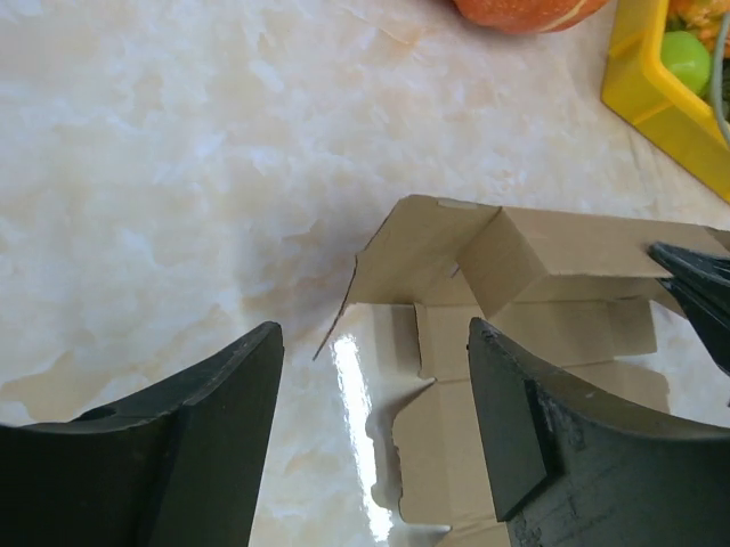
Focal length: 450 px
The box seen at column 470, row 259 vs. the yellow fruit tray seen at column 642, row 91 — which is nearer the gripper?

the box

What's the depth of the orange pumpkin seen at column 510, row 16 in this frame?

325 millimeters

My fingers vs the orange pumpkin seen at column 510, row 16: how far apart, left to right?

99 millimeters to the right

